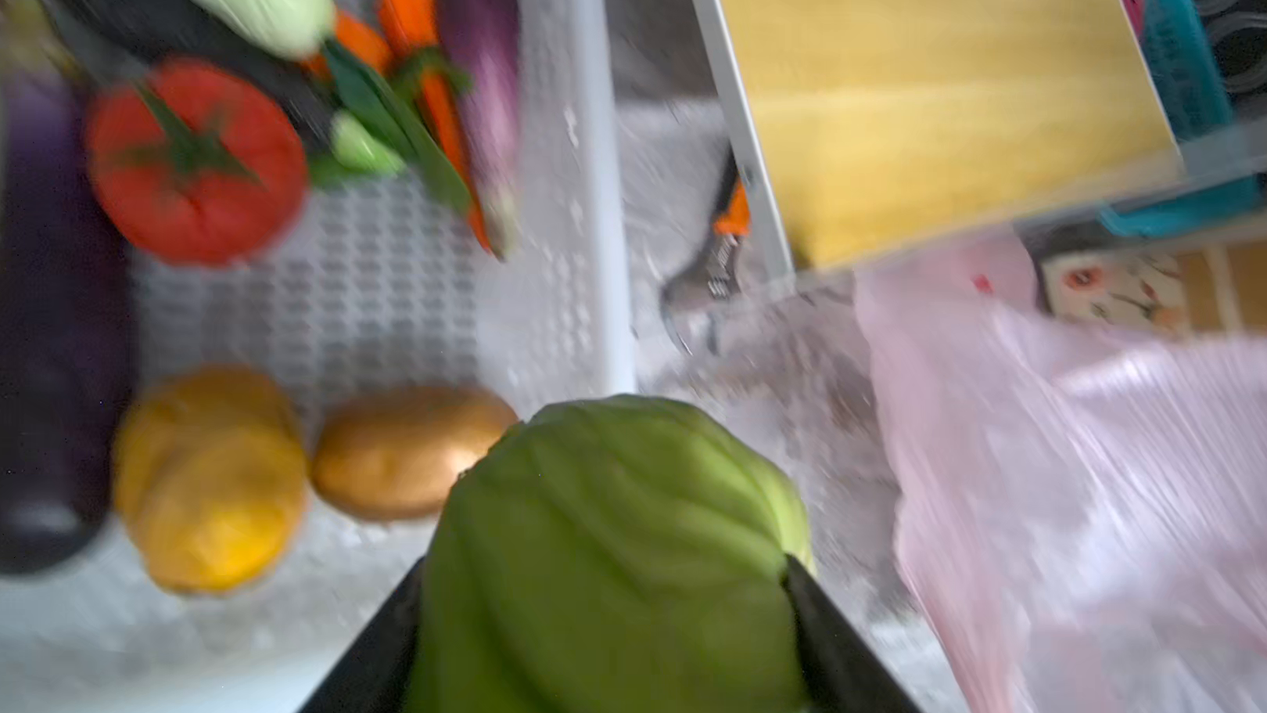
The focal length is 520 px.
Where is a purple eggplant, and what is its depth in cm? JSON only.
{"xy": [55, 358], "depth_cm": 18.9}
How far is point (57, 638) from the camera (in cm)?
20.9
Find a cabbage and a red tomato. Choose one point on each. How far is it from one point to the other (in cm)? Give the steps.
Cabbage: pixel (607, 664), depth ≈ 6.5 cm
Red tomato: pixel (195, 205), depth ≈ 19.8 cm
Difference across the image ≈ 17.3 cm
Depth difference = 19.8 − 6.5 = 13.3 cm
Straight-line distance = √(difference across the image² + depth difference²) = √(17.3² + 13.3²) = 21.8 cm
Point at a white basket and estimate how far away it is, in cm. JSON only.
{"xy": [75, 678], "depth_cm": 20.9}
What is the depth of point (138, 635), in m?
0.218
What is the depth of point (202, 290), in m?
0.242
